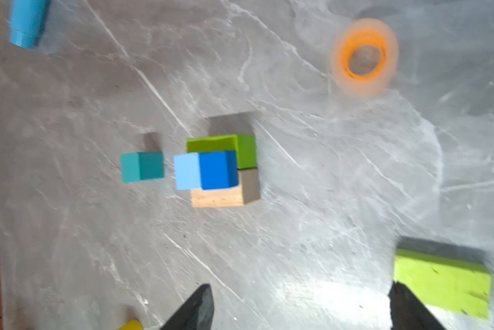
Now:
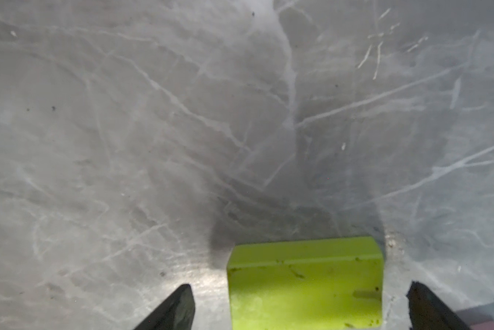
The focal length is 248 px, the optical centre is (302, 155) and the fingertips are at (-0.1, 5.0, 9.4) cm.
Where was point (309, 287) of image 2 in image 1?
[440, 280]
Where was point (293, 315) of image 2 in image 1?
[430, 293]
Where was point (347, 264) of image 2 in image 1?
[465, 273]
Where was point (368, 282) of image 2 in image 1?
[478, 288]
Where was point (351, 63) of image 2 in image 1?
[478, 161]
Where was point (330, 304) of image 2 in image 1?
[453, 294]
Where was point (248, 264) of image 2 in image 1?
[406, 258]
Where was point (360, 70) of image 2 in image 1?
[483, 166]
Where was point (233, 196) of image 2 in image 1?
[399, 221]
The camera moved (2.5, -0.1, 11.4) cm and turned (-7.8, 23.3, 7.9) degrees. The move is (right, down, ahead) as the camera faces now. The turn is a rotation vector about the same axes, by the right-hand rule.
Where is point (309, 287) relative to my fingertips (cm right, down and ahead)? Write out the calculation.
Match in image 1: (440, 280)
Lens distortion: small, but non-square pixels can throw off triangulation
Estimated depth ≈ 9.6 cm
Right of the camera ≈ 0.3 cm
Down from the camera ≈ 4.8 cm
Offset = (right, down, depth) - fingertips = (0.3, 4.8, 9.6) - (-0.1, 5.0, 9.4) = (0.4, -0.2, 0.2) cm
Between the fingers? yes
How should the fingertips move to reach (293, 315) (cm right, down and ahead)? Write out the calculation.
Match in image 1: (430, 293)
Lens distortion: small
With the camera's turn undone = (430, 293) rotated by (7.8, -23.3, -7.9) degrees = (328, 229)
Disparity in y = 229 - 315 = -86 px
Pixels from centre = 229 - 155 = 74 px
Depth = (focal length × move down - pixels from centre × move ahead) / disparity = (248 × (-0.1) - 74 × 11.4) / (-86) = (-24.8 - 843.6) / (-86) = -868.4 / (-86) = 10.1 cm
Right of the camera ≈ -0.3 cm
Down from the camera ≈ 6.1 cm
Offset = (right, down, depth) - fingertips = (-0.3, 6.1, 10.1) - (-0.1, 5.0, 9.4) = (-0.2, 1.1, 0.7) cm
Between the fingers? maybe
